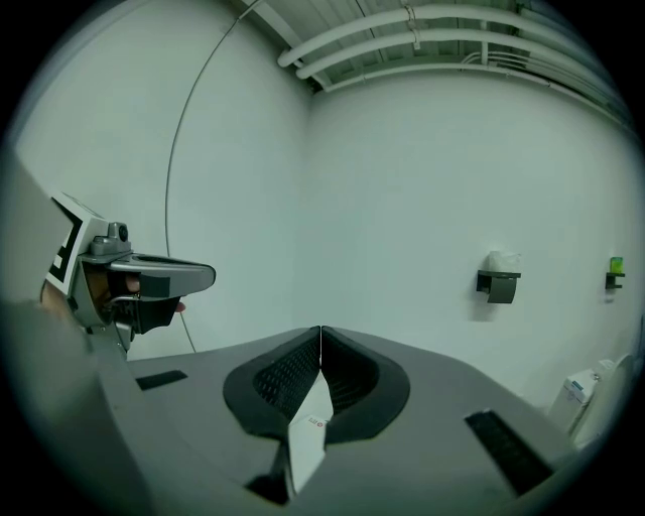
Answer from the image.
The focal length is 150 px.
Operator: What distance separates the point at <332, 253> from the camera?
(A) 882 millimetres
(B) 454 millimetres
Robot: (A) 882 millimetres
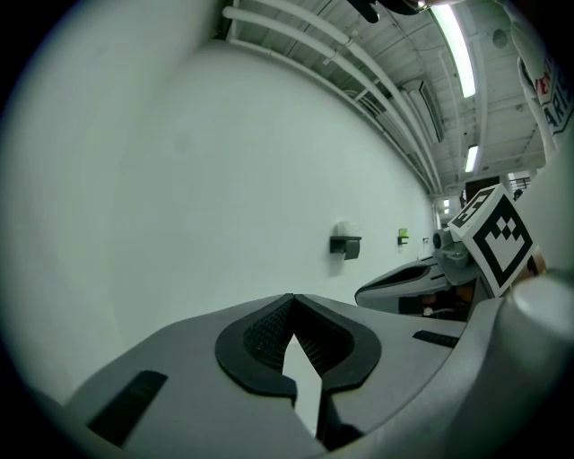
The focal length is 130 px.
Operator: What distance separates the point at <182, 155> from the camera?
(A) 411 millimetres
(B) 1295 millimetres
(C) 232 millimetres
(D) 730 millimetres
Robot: (A) 411 millimetres
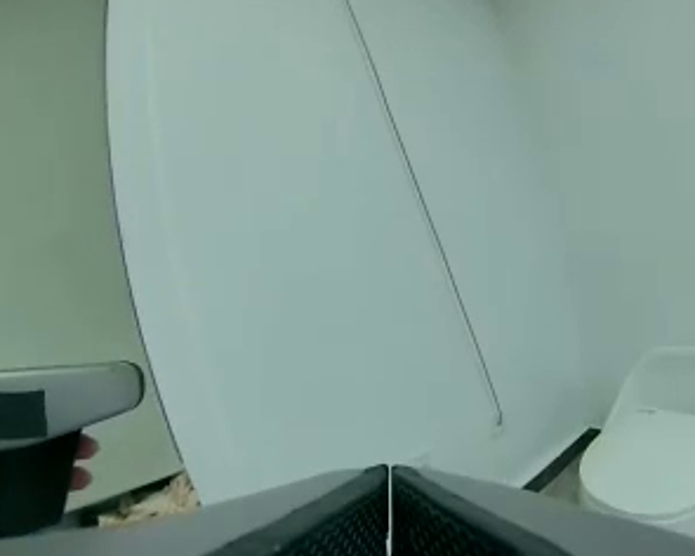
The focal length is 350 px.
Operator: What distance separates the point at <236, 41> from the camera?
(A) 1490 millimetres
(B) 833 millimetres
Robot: (B) 833 millimetres
